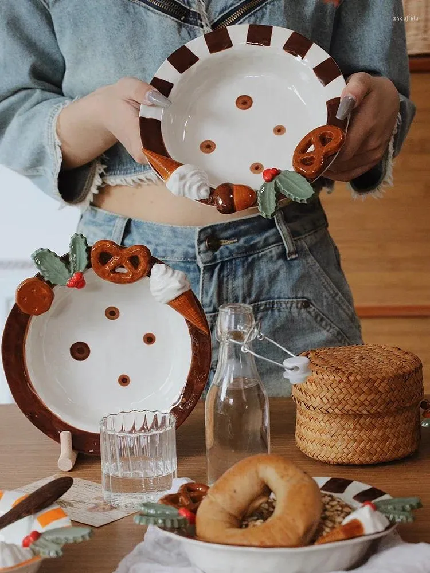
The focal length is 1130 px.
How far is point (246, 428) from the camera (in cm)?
119.3
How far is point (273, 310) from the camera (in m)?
1.551
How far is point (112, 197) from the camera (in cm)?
154.7
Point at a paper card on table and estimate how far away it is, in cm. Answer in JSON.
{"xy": [84, 502], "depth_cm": 115.6}
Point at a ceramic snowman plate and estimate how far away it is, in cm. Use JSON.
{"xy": [241, 101], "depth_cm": 136.3}
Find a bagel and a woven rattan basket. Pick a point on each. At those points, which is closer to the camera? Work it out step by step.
Bagel: pixel (251, 489), depth ≈ 99.6 cm
Woven rattan basket: pixel (360, 405), depth ≈ 118.8 cm
Comparison: 99.6 < 118.8
Answer: bagel
